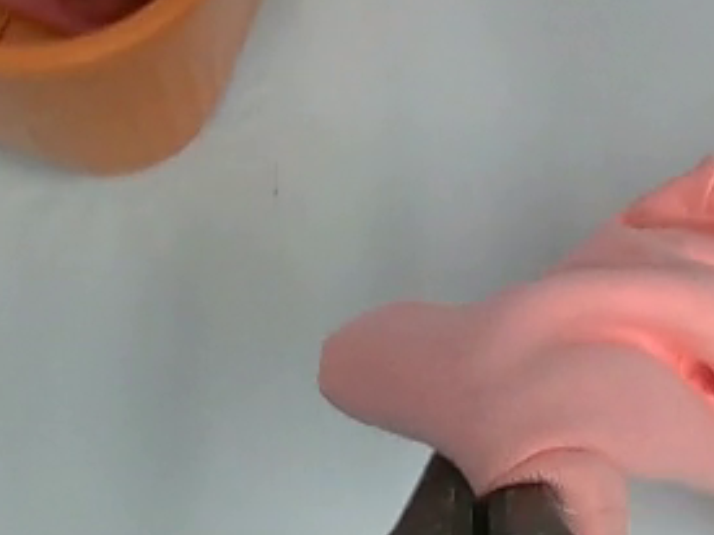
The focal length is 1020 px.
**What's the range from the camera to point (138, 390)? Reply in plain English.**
Point (138, 390) sits about 50.4cm away.

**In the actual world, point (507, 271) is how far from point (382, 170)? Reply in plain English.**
Just about 8.4cm.

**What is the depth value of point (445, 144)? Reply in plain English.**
It's about 54.4cm away.

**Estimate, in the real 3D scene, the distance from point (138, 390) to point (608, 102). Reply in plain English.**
Close to 29.0cm.

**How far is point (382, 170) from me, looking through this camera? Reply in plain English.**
53.9cm, roughly.

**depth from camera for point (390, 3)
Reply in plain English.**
It's roughly 56.6cm from the lens.

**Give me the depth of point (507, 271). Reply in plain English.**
52.5cm or so.

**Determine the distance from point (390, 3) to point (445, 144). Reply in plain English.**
That's roughly 8.5cm.

